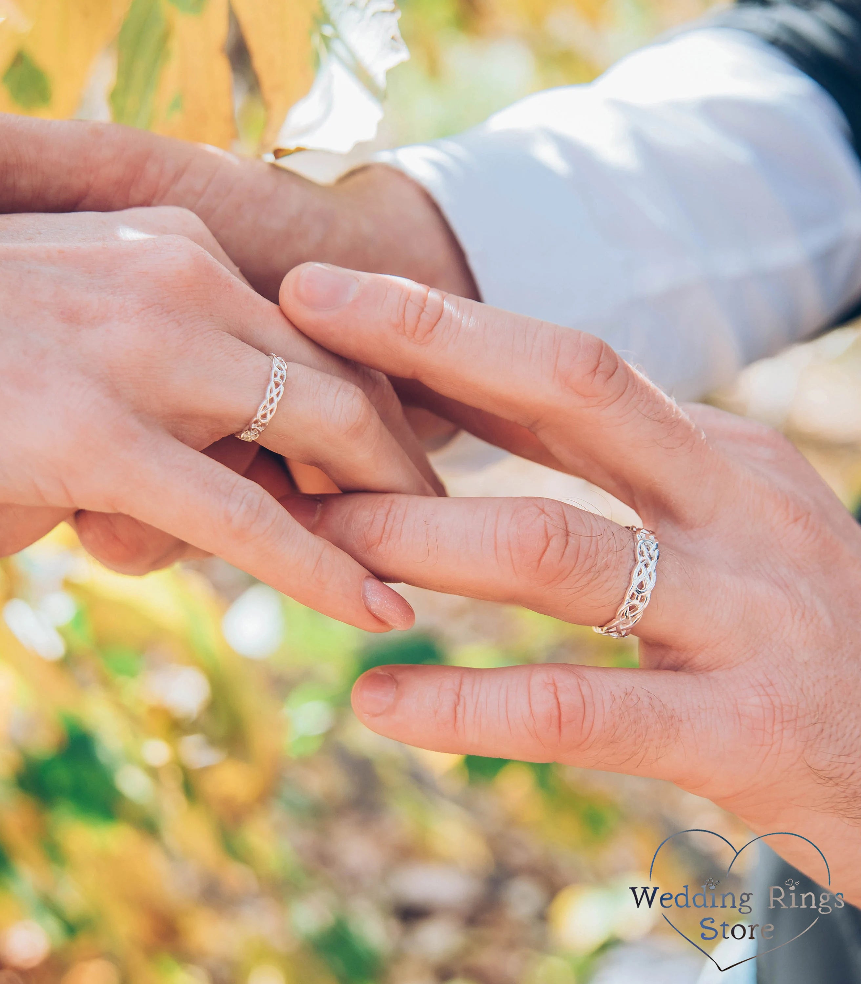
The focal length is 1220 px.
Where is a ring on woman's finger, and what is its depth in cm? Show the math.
Pixel: (636, 585)
Edges: (618, 638), (652, 532)
Span in pixels = sqrt((652 - 618)^2 + (638 - 532)^2) = 111 px
True span: about 2.1 cm
Depth = focal length * true span / span in pixels = 1220 * 2.1 / 111 = 23.1 cm
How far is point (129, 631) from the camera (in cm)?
33.2
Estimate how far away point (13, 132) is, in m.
0.233
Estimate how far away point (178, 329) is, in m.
0.216
